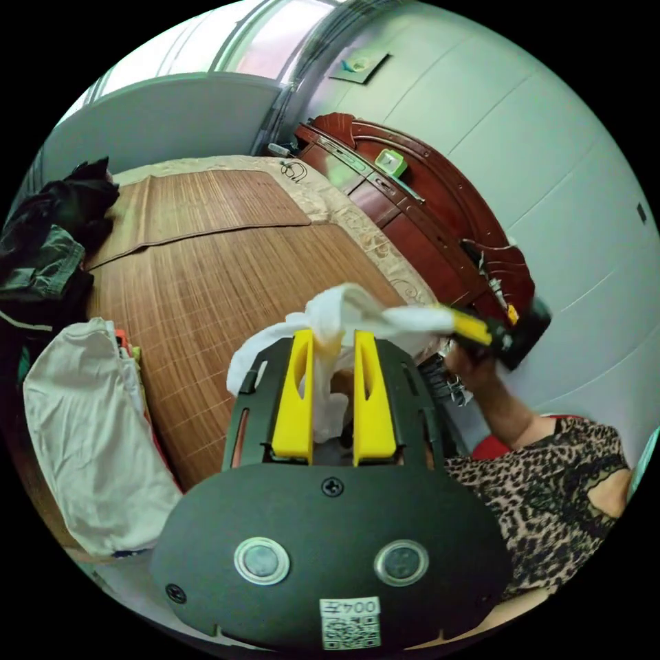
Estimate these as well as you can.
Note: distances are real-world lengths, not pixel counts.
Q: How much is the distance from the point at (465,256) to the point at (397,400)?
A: About 50.5 inches apart.
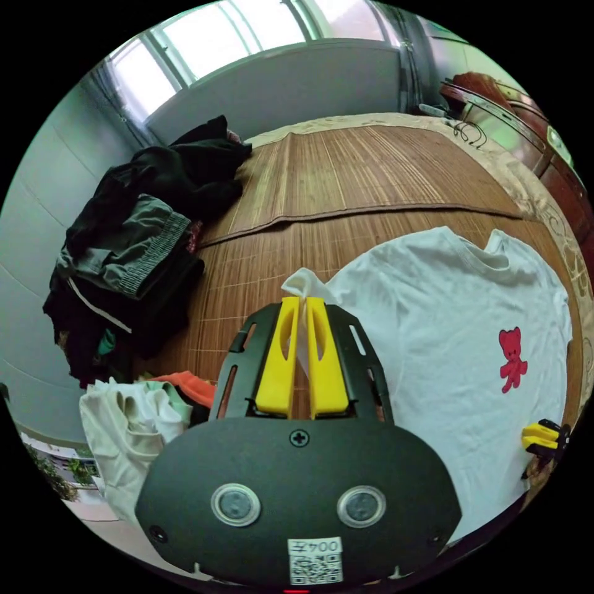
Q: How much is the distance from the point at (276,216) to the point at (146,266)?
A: About 13.1 inches apart.
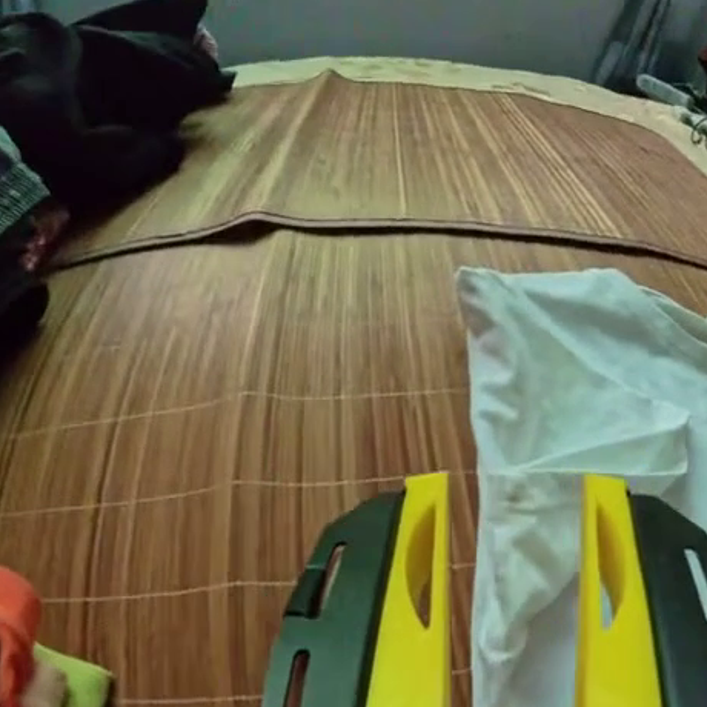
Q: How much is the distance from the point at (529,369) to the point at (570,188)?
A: About 15.6 inches apart.
